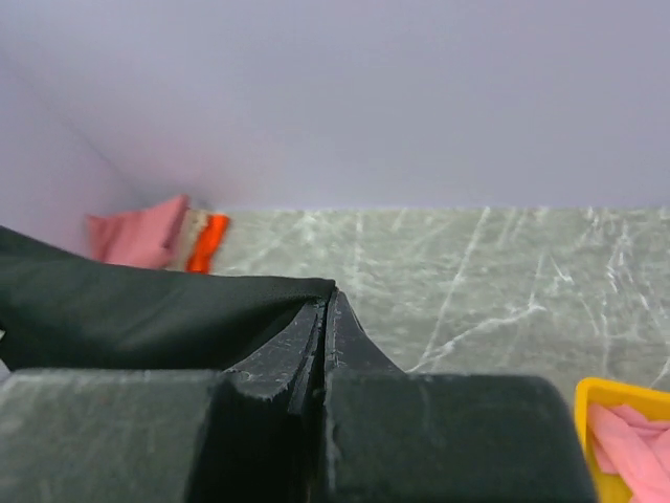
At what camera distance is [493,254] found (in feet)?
2.22

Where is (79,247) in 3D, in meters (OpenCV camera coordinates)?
(-0.577, -0.004, 0.889)

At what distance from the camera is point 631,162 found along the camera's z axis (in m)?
0.59

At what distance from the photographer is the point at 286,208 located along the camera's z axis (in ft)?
2.96

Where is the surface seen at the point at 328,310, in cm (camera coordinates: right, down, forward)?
(-0.4, 1.8, 12.0)

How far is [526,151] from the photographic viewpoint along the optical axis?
62.5 centimetres

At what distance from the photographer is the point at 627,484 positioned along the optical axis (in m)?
0.44

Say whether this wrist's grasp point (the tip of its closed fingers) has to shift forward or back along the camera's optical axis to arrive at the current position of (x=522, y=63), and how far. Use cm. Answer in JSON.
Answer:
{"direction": "forward", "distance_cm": 36.7}

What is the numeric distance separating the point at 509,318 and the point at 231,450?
0.63 metres

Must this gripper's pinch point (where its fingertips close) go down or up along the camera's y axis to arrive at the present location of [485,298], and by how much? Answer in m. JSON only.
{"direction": "down", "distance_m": 0.057}

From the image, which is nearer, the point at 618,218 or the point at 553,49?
the point at 553,49

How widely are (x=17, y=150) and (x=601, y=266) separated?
1.04 meters

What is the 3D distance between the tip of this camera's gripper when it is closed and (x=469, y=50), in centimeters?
48.9

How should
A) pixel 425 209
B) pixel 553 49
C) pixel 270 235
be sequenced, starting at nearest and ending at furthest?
pixel 553 49 → pixel 425 209 → pixel 270 235

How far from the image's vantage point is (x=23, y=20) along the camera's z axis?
2.173 ft

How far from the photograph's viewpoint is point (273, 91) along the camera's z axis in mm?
655

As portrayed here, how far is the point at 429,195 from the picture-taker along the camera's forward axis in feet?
2.49

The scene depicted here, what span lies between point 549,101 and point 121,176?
918 millimetres

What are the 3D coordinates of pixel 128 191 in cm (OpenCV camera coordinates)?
(-53.0, -14.3, 100.5)

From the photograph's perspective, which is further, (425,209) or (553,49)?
(425,209)

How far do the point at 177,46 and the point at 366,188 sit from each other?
15.41 inches

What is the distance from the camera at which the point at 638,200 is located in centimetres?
64.5

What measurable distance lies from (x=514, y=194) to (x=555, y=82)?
0.707ft

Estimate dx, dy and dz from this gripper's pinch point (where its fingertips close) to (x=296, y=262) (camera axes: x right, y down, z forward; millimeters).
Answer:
(-85, 6, 646)

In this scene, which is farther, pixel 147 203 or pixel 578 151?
pixel 147 203

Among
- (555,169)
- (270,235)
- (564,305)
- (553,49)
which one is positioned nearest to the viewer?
(553,49)

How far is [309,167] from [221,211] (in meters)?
0.30
